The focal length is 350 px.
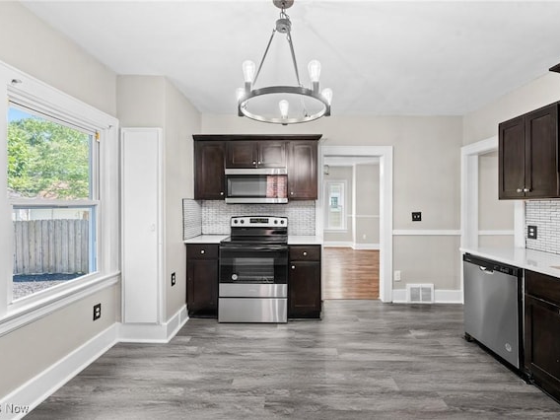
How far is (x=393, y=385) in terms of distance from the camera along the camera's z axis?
2.45 m

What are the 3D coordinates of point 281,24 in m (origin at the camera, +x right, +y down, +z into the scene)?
(0.01, -1.04, 1.95)

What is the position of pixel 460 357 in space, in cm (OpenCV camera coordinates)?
(152, 124, 289)

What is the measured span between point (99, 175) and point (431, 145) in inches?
155

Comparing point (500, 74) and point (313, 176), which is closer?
point (500, 74)

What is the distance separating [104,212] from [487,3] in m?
3.22

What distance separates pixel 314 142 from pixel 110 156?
2.22 meters

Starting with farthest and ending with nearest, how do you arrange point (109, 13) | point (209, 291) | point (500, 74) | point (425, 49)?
point (209, 291) → point (500, 74) → point (425, 49) → point (109, 13)

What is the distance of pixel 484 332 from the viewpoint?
115 inches

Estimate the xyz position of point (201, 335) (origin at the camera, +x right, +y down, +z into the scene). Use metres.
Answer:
(-0.77, 1.24, 3.46)

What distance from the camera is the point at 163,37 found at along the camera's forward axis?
99.9 inches

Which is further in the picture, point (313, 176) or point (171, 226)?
point (313, 176)

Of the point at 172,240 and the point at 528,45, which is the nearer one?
the point at 528,45

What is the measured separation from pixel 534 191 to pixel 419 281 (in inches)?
83.9

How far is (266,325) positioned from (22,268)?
7.49 ft

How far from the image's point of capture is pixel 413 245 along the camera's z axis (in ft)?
15.1

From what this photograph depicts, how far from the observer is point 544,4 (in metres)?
2.02

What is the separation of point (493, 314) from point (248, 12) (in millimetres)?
2907

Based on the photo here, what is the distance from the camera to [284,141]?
424cm

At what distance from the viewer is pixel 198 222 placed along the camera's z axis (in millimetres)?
4556

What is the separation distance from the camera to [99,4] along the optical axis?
2137 millimetres

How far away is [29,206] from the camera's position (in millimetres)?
2321

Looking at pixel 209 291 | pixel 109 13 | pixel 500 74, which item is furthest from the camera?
pixel 209 291
